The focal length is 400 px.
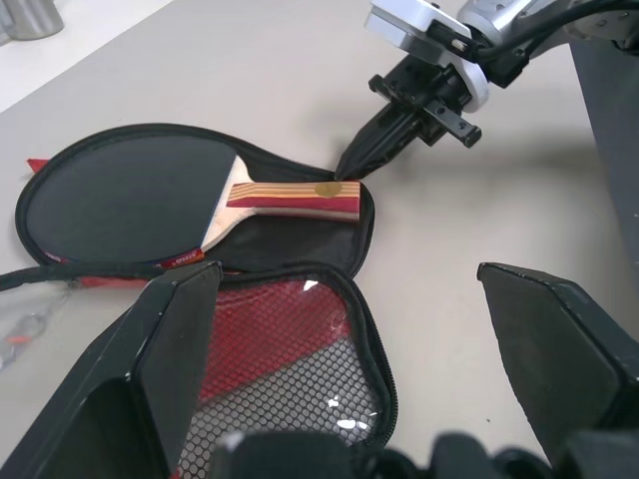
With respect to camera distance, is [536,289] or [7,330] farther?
[7,330]

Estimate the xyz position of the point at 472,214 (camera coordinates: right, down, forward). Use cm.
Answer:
(11.4, -2.0, 28.9)

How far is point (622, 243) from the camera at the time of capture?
0.269m

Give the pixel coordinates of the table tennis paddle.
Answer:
(150,195)

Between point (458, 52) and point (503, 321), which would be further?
point (458, 52)

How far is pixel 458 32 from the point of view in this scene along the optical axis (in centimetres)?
23.9

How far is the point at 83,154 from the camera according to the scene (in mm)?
330

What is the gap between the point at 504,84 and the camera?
0.270 meters

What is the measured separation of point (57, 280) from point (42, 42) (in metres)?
0.473

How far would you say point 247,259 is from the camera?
0.832 feet

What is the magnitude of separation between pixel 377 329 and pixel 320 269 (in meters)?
0.049

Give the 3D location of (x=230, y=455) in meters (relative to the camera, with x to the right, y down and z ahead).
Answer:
(-0.011, 0.027, 0.049)

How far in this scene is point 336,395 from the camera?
196 mm

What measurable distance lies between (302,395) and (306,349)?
0.025 meters

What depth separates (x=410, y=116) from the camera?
27.8cm

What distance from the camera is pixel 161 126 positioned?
0.364 m

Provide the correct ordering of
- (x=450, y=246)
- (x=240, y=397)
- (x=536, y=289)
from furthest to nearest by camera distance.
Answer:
(x=450, y=246)
(x=240, y=397)
(x=536, y=289)

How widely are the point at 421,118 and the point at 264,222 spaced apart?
13.4 centimetres
